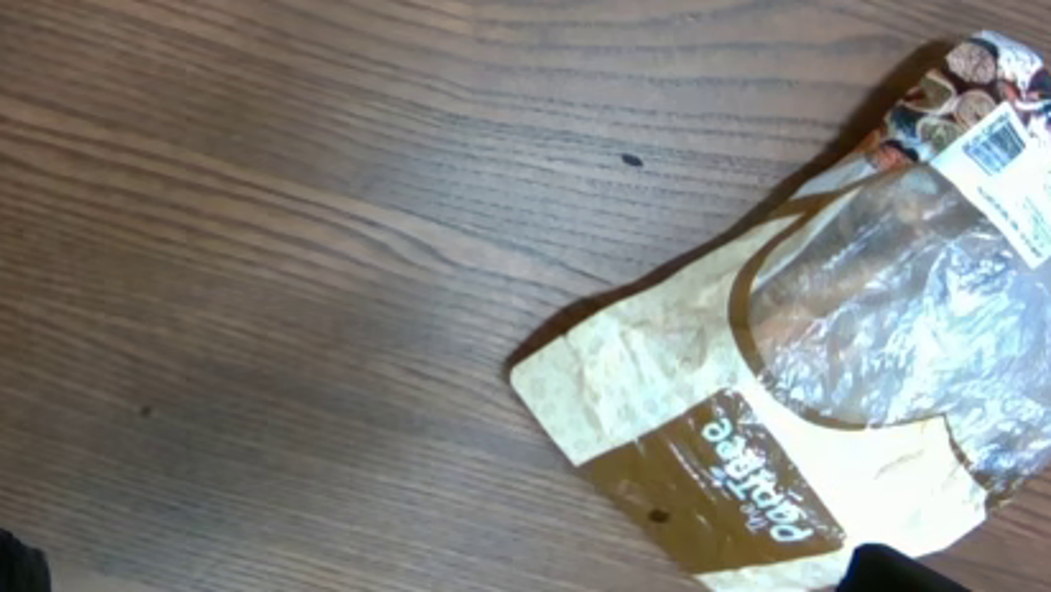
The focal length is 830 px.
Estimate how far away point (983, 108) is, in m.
0.293
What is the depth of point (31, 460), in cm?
30.4
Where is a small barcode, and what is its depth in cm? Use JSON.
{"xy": [996, 146], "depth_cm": 28.8}
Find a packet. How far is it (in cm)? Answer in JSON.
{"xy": [807, 404], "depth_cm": 27.9}
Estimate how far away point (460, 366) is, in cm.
31.6
